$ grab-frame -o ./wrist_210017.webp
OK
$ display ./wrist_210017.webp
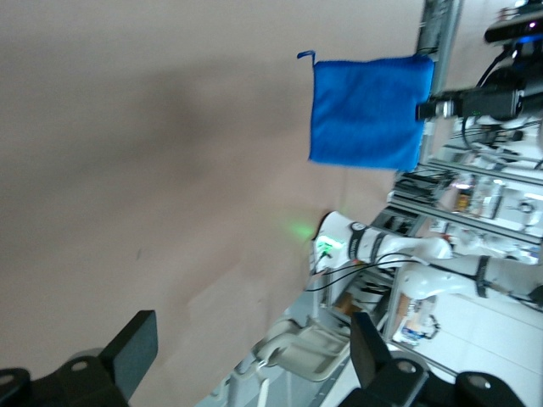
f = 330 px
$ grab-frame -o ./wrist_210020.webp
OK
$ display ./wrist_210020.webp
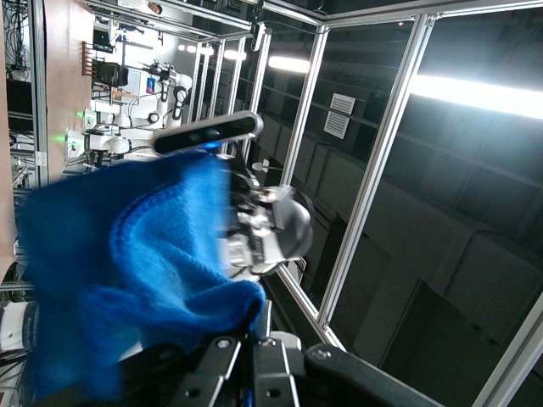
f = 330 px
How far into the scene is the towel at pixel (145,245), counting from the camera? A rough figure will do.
131 mm.
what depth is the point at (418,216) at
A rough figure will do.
2423 mm.
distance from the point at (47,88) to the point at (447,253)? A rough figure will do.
2584 mm.
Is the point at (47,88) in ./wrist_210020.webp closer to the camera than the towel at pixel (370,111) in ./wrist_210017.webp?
No.
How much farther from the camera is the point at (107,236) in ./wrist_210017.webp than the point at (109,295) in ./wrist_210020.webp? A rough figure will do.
399 mm.
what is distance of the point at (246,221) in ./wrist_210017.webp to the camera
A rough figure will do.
788 mm.
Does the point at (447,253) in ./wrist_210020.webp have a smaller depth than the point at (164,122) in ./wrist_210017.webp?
No.
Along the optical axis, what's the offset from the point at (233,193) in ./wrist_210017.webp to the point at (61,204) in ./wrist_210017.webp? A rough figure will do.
-274 mm.
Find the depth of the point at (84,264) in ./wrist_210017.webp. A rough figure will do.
497 mm.
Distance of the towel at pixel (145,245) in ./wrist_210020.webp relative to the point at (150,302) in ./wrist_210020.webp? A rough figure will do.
24 mm.
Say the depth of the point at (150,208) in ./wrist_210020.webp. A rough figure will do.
135 mm.
